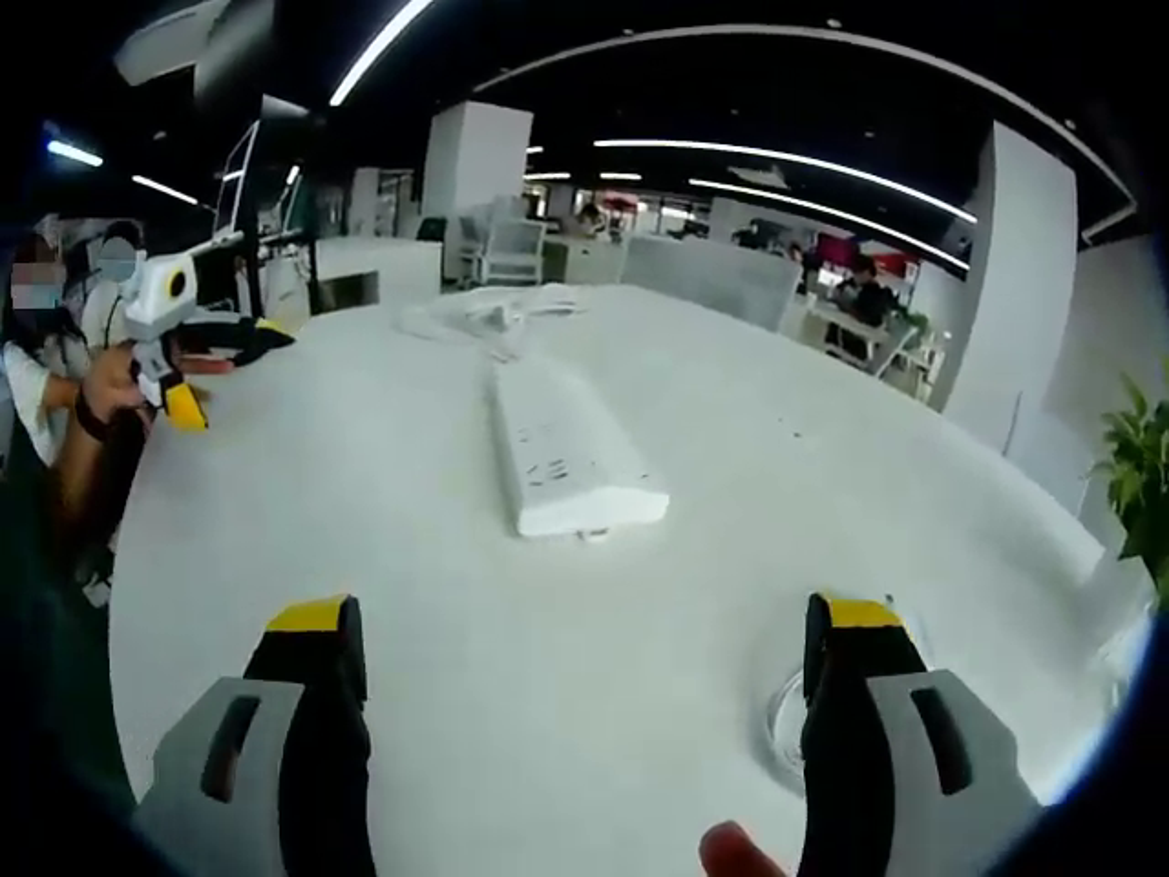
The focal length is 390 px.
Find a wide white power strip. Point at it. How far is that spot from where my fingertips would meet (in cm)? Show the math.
Where the fingertips would meet: pixel (616, 595), depth: about 12.8 cm
Wide white power strip: pixel (578, 475), depth: about 21.9 cm
Forward = object depth - fingertip depth = 21.9 - 12.8 = 9.1 cm
Right of the fingertips: about -1.5 cm
Down from the fingertips: about -3.4 cm
Distance = sqrt(forward^2 + right^2 + down^2) = sqrt(9.1^2 + (-1.5)^2 + (-3.4)^2) = 9.8 cm
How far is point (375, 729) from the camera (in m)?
0.10
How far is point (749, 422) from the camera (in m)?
0.38
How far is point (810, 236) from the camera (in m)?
3.47
